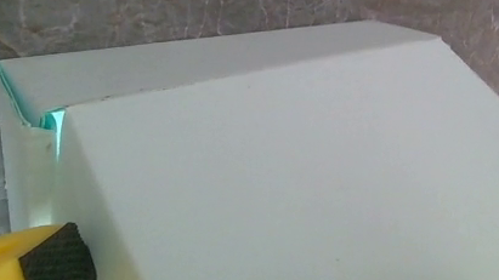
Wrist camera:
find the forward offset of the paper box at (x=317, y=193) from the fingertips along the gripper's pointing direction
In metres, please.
0.017 m
